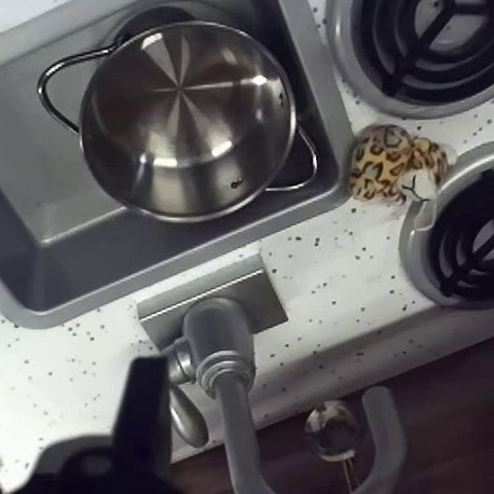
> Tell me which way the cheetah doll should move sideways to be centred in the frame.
left
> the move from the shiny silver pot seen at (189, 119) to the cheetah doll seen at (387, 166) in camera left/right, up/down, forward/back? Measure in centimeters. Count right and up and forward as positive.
12, -3, -1
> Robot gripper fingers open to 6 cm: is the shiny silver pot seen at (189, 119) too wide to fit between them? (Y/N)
Y
